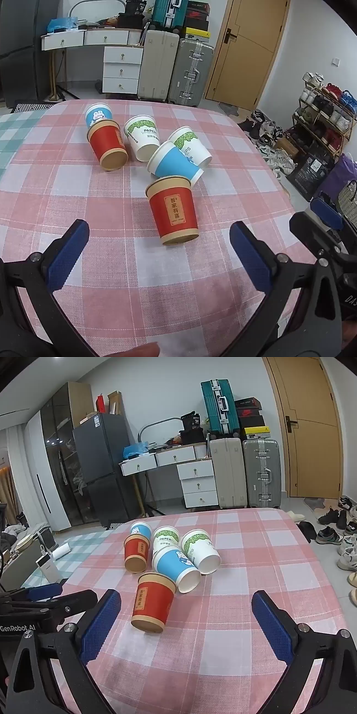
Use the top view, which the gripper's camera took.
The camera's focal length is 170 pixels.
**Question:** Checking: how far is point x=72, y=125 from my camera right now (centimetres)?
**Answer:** around 39.5 cm

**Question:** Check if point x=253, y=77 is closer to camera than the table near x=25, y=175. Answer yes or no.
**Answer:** no

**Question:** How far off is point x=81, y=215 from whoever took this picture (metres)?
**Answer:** around 0.245 m

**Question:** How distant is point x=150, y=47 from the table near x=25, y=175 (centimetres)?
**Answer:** around 151.1 cm

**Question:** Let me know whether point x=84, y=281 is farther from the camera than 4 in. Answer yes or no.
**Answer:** yes

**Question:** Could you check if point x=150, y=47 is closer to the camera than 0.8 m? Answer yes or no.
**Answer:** no

